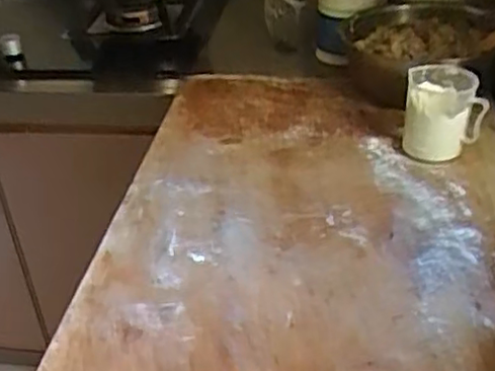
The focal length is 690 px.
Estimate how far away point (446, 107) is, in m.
0.766
